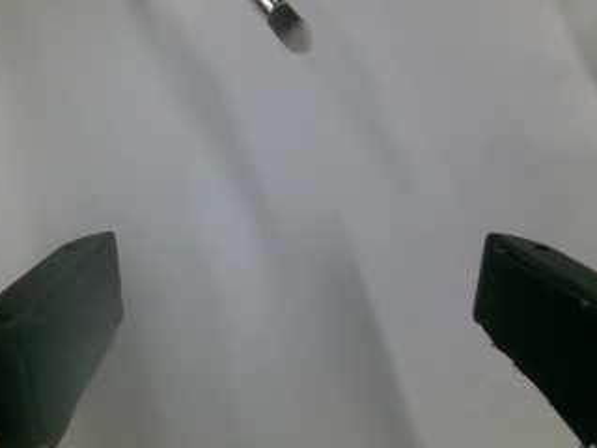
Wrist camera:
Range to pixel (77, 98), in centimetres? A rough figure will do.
Roughly 17 centimetres
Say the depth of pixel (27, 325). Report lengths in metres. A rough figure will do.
Roughly 0.06 metres
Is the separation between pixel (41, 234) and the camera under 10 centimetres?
No
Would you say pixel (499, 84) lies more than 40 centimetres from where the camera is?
No
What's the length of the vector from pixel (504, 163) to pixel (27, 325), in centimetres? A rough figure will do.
Roughly 18 centimetres
